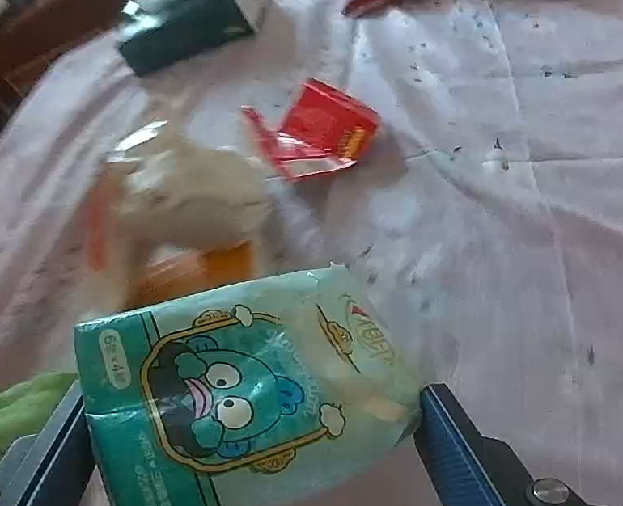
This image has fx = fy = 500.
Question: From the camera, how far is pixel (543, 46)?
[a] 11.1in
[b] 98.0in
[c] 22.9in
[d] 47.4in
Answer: [a] 11.1in

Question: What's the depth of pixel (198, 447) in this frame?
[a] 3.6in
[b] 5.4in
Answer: [a] 3.6in

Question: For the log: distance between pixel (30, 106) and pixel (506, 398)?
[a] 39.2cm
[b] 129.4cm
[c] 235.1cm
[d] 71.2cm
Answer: [d] 71.2cm

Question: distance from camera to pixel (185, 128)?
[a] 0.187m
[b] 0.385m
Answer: [b] 0.385m

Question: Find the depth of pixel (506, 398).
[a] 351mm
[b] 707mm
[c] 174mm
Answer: [c] 174mm

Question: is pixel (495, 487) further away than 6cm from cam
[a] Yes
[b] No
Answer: [a] Yes

